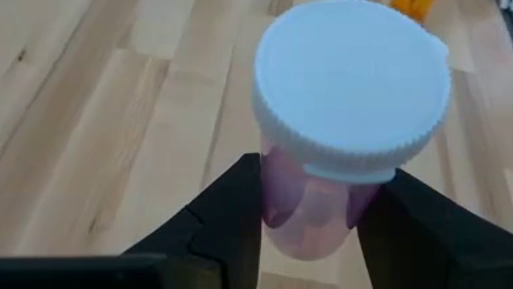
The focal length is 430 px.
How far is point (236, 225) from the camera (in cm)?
6.9
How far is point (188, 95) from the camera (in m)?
0.32
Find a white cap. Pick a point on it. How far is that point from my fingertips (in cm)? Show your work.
Where the fingertips would meet: at (305, 172), depth ≈ 11.0 cm
White cap: at (351, 85), depth ≈ 5.6 cm
Forward = object depth - fingertip depth = 5.6 - 11.0 = -5.4 cm
Right of the fingertips ≈ 0.1 cm
Down from the fingertips ≈ -2.1 cm
Distance = sqrt(forward^2 + right^2 + down^2) = sqrt((-5.4)^2 + 0.1^2 + (-2.1)^2) = 5.8 cm
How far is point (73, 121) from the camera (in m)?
0.28
